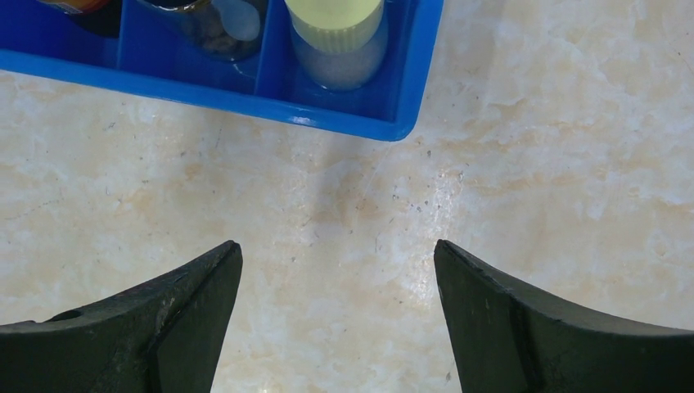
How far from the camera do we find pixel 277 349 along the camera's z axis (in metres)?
0.292

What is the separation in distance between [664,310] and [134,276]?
424 millimetres

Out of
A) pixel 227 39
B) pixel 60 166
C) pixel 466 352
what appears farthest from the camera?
pixel 60 166

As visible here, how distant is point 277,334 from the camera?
0.952ft

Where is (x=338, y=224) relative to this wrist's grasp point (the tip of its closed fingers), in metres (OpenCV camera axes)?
(-0.003, 0.000, 0.127)

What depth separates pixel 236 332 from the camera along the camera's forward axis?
0.292 meters

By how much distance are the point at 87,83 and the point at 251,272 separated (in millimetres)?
167

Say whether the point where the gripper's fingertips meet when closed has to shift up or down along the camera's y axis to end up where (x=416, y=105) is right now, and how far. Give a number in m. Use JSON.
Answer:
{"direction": "up", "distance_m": 0.068}

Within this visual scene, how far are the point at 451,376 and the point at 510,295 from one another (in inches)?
9.42

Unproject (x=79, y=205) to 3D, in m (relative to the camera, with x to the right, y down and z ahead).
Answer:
(-0.216, 0.006, 0.283)

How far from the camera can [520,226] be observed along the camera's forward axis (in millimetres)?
270

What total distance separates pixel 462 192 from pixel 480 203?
16 millimetres

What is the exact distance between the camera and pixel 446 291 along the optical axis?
13.3 centimetres

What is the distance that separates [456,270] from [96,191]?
0.288m

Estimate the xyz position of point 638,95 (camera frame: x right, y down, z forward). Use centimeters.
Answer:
(21.2, -7.5, 25.4)

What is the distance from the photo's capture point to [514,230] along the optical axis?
271 mm

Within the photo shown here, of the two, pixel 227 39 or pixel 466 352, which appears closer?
pixel 466 352

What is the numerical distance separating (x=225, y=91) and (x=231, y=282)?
101mm

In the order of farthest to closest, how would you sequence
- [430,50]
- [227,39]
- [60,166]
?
[60,166], [227,39], [430,50]

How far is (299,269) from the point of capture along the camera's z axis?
0.926ft

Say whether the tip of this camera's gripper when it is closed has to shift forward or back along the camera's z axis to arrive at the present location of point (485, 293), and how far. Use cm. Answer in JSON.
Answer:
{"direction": "back", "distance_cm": 5.2}

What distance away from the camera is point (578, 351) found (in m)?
0.059

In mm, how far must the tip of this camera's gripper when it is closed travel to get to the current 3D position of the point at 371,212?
127

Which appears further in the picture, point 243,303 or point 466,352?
point 243,303

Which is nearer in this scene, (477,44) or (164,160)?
(477,44)

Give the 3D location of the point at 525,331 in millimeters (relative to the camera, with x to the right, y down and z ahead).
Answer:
(39, 29, 77)

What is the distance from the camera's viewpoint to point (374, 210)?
0.897ft
